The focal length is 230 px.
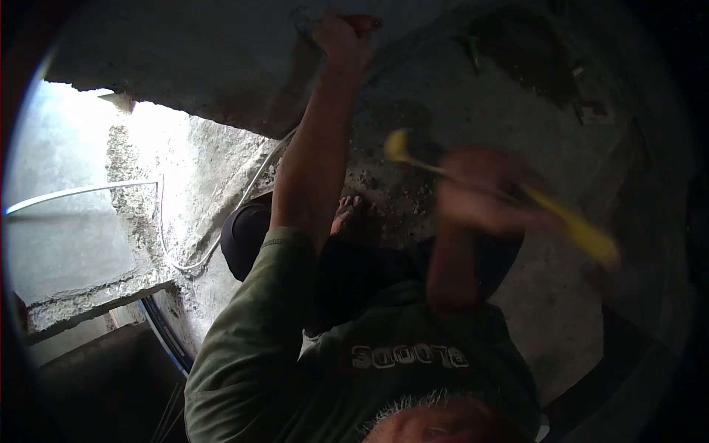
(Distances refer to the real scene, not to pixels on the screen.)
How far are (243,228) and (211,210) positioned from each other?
711 millimetres

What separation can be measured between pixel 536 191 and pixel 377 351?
0.772 ft

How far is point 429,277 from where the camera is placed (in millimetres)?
333

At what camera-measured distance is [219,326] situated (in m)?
0.170

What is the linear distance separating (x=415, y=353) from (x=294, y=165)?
0.853 feet

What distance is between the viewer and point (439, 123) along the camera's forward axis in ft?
2.157

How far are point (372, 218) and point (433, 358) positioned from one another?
0.563 metres

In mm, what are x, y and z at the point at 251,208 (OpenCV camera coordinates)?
(-163, -35, 333)

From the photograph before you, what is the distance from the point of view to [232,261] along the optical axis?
322 mm

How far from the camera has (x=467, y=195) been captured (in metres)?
0.190

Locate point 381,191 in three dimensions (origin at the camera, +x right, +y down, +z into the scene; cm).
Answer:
(8.9, -13.0, 74.2)

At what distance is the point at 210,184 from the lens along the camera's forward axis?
0.876 m

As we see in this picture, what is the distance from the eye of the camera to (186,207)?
92.6 centimetres

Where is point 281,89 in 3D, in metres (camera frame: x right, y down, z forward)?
(-0.177, -0.342, 0.456)

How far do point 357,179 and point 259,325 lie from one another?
24.99 inches

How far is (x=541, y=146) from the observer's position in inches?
22.67

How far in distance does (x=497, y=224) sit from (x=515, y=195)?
3.1 centimetres

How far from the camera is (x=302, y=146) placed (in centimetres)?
25.0
